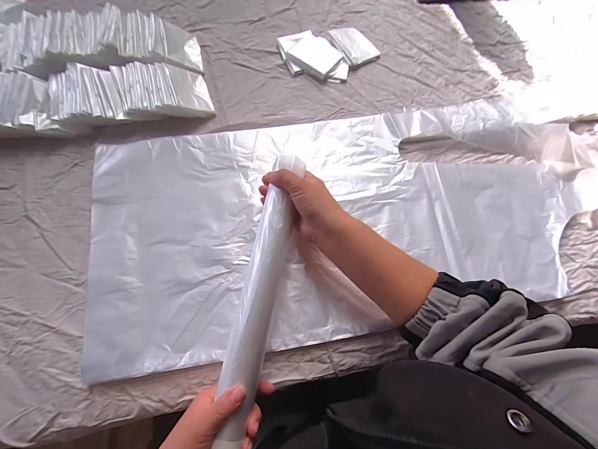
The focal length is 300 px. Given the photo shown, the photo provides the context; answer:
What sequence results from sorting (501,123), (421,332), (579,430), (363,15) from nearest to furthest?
(579,430), (421,332), (501,123), (363,15)

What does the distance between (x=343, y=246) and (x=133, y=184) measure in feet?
0.99

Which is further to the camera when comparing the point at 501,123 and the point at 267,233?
the point at 501,123

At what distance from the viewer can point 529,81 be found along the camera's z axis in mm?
516

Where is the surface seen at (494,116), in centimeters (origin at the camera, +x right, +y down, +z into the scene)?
(30.8, -17.1, 47.0)

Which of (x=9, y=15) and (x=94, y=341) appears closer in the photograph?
(x=94, y=341)

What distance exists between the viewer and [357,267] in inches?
12.59

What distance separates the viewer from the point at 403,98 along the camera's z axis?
49.7 cm

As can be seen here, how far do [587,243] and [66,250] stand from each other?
70.4 cm

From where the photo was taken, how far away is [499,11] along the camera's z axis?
58.2cm

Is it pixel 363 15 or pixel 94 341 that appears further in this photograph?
pixel 363 15

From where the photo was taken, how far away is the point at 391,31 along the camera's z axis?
21.85 inches

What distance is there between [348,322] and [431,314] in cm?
10.8

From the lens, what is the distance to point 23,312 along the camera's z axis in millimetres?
345

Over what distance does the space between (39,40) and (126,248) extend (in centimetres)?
34.6

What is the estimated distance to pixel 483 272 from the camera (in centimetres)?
38.8

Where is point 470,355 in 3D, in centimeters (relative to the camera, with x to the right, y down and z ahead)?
(14.5, 11.1, 25.1)

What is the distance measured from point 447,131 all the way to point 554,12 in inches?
15.99

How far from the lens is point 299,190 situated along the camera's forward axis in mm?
333

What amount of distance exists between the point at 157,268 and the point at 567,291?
519mm

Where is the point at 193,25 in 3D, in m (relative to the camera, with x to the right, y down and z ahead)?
(-0.191, -0.360, 0.536)

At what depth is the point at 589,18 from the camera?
0.59 m

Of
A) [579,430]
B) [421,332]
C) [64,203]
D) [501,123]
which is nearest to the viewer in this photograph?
[579,430]
